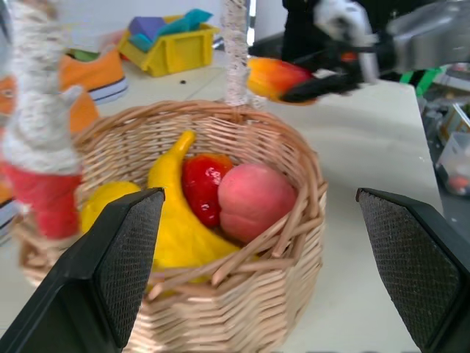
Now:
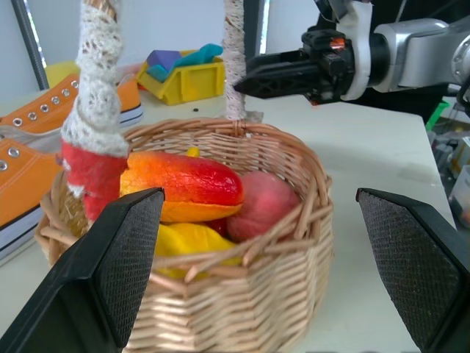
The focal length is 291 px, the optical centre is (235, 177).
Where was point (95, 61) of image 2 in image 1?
[29, 68]
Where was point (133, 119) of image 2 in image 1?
[117, 93]
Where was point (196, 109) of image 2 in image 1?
[183, 82]
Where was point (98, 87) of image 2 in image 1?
[35, 98]
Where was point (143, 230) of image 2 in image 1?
on the gripper
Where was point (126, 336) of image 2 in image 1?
on the gripper
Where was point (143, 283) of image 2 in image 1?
on the gripper
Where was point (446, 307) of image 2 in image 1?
on the gripper
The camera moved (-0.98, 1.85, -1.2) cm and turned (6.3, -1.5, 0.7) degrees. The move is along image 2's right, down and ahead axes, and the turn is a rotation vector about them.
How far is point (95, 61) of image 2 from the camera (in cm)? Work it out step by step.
Match in image 1: (29, 68)
Lens distortion: small
Without the rotation = (29, 68) rotated by (-6.3, 1.5, -0.7) degrees = (46, 107)
Disparity in x = 46 - 95 = -49 px
Pixels from centre = 46 - 235 = -189 px
Depth = (focal length · move right - pixels from centre · move ahead) / disparity = (291 · (-0.98) - (-189) · (-1.2)) / (-49) = (-285.18 - 226.8) / (-49) = -511.98 / (-49) = 10.4 cm
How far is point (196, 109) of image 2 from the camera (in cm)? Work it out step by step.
Match in image 1: (183, 82)
Lens distortion: small
Without the rotation = (183, 82) rotated by (-6.3, 1.5, -0.7) degrees = (191, 117)
Disparity in y = 117 - 109 = 8 px, too small to triangulate
Estimated depth ≈ 61.3 cm
